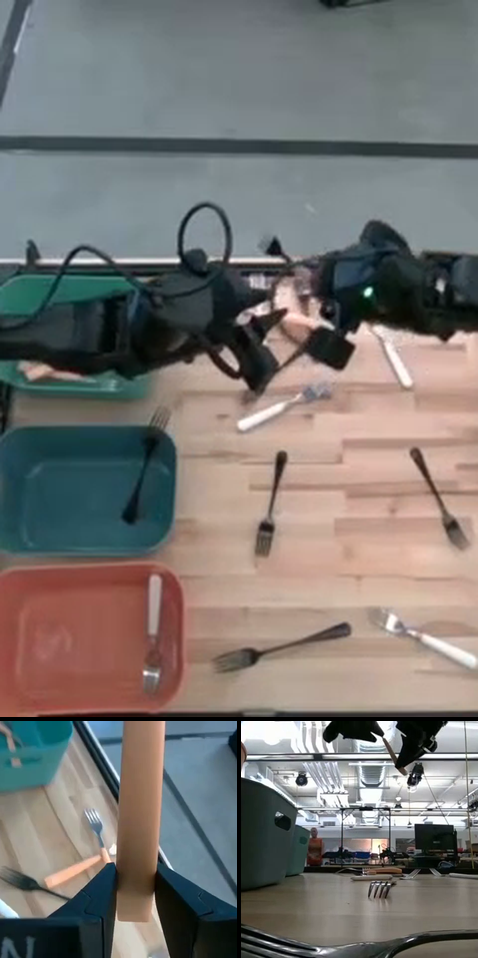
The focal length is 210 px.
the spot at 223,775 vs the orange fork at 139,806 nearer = The orange fork at 139,806.
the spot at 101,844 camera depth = 41.7 cm.
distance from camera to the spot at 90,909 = 6.3 cm.
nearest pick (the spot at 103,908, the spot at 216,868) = The spot at 103,908.
